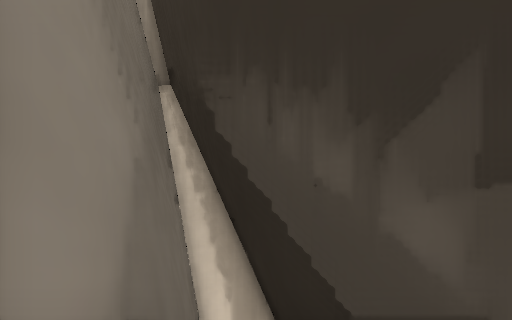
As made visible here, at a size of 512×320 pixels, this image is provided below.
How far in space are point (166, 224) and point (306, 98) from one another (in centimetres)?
22.6

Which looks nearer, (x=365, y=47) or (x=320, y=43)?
(x=365, y=47)

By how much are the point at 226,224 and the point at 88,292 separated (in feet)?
1.543

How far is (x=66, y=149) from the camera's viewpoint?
70 mm

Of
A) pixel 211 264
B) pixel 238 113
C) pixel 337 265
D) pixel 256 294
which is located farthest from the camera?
pixel 211 264

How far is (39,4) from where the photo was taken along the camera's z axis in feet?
0.251

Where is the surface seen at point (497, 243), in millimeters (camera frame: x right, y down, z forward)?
(76, 26, 62)

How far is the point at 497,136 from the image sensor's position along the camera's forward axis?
57 millimetres

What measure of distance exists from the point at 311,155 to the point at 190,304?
0.946 ft

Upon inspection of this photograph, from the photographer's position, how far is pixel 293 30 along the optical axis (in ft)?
0.414

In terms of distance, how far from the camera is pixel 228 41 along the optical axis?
0.236 meters

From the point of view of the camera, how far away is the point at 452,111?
0.212 feet

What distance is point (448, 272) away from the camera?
7.7 cm

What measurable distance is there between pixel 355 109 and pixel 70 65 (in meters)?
0.135

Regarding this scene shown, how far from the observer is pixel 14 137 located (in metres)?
0.048

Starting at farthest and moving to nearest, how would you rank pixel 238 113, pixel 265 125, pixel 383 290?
pixel 238 113 → pixel 265 125 → pixel 383 290

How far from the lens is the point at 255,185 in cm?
27.0

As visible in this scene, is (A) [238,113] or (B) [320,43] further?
(A) [238,113]

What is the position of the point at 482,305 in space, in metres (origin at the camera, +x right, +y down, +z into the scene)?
(0.079, 0.051, 0.069)

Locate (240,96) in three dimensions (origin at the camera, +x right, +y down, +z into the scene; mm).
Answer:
(-19, -78, 243)

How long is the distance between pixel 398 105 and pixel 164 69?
2.300 meters

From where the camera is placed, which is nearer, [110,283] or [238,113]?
[110,283]

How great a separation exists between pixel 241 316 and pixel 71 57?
412 millimetres
